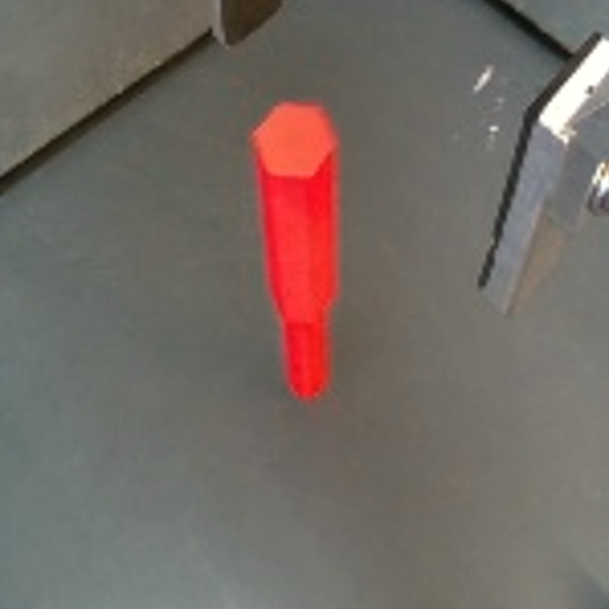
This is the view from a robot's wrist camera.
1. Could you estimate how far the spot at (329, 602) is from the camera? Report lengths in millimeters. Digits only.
220
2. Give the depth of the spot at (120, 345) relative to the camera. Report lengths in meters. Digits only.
0.266
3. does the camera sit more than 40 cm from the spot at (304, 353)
no
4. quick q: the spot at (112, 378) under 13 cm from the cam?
no
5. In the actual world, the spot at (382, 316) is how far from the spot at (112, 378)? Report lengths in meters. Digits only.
0.111
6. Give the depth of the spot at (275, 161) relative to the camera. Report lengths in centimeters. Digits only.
17.0
